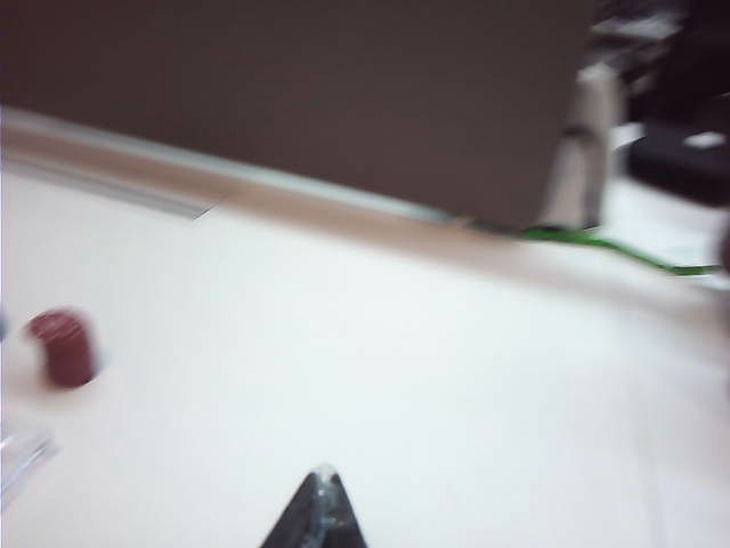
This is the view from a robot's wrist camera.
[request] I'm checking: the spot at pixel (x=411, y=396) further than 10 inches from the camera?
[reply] Yes.
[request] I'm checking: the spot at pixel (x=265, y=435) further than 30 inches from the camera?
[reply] No.
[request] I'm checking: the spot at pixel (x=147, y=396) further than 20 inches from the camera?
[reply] No.
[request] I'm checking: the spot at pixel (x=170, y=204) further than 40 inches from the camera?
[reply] No.
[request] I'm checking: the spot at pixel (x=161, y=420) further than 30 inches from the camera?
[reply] No.
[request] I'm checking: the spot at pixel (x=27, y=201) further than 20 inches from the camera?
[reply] Yes.
